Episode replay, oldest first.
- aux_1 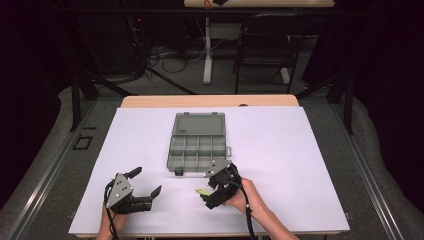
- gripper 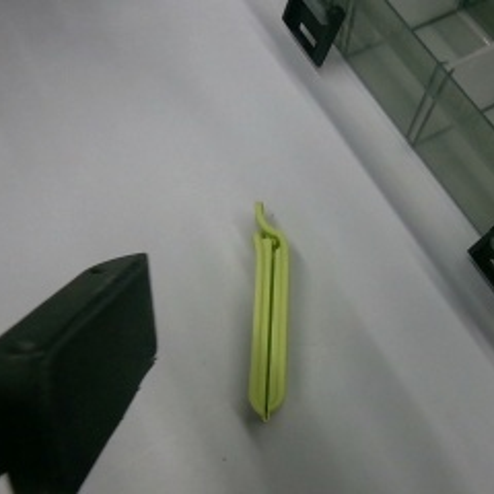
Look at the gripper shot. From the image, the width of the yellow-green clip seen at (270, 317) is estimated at 0.4 inches.
